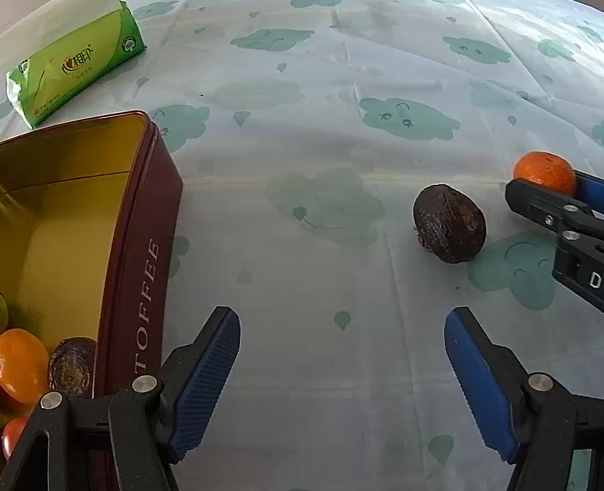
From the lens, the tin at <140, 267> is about 0.137 meters away.
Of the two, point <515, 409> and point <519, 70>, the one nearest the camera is point <515, 409>.
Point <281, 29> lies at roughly 0.273 meters from the camera.
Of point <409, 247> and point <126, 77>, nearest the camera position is point <409, 247>.
